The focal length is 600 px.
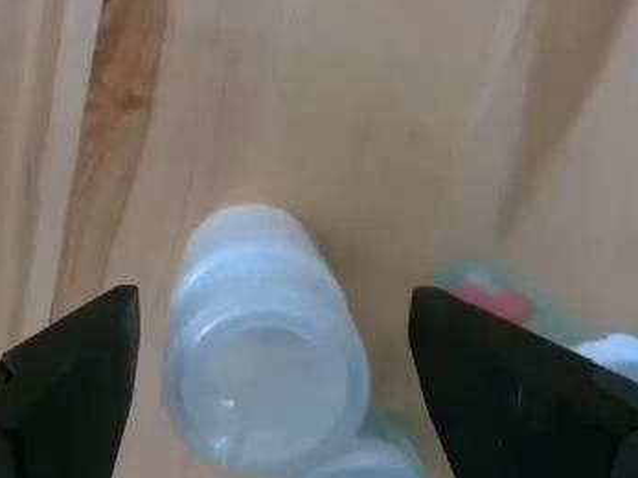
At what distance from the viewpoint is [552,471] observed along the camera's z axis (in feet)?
0.24

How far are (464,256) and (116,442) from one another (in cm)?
10.7

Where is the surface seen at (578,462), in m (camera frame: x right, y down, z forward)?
(0.028, 0.024, 0.071)

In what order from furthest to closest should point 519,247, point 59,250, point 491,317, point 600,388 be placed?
point 519,247
point 59,250
point 491,317
point 600,388

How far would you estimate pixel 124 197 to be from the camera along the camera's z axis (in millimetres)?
147

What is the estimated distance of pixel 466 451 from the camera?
93 mm

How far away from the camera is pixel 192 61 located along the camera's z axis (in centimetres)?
14.2

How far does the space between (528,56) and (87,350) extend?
0.426 feet

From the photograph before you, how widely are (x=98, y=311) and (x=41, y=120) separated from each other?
0.07m

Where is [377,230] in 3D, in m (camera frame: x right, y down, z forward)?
(0.015, -0.002, 0.160)

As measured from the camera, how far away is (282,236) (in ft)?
0.43

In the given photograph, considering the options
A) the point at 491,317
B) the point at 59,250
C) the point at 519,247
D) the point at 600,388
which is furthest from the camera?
the point at 519,247

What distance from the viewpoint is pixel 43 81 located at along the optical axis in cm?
13.6

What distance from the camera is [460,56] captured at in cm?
15.2

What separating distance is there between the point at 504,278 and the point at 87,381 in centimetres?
12.4

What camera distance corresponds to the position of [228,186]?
0.15m

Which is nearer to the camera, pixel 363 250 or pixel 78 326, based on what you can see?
pixel 78 326

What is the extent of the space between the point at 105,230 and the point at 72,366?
84 millimetres

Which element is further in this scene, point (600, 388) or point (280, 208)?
point (280, 208)

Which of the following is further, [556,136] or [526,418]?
[556,136]

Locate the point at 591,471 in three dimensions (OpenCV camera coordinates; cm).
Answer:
(2.9, 2.5, 6.9)

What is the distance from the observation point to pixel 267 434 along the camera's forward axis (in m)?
0.10

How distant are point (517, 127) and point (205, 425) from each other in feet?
0.36
